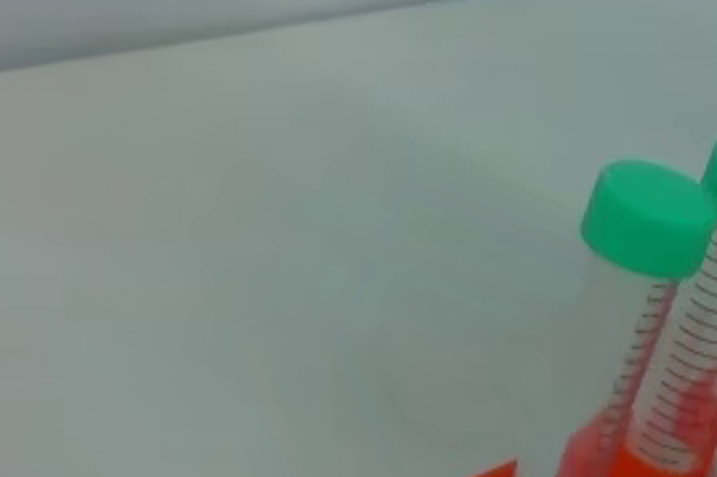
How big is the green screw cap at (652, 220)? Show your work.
Physical size ≈ 2.0 cm
Edge pixels: (590, 197), (707, 241)
Size in the image = √((707 - 590)² + (241 - 197)²) = 125 px
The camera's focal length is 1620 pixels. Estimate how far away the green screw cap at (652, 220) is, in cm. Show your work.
Distance = focal length × physical size / size in the image = 1620 × 2.0 / 125 = 25.9 cm
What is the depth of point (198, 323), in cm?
40.6
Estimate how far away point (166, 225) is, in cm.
43.9
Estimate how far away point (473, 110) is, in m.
0.560
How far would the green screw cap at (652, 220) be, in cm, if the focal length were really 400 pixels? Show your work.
Distance = focal length × physical size / size in the image = 400 × 2.0 / 125 = 6.4 cm
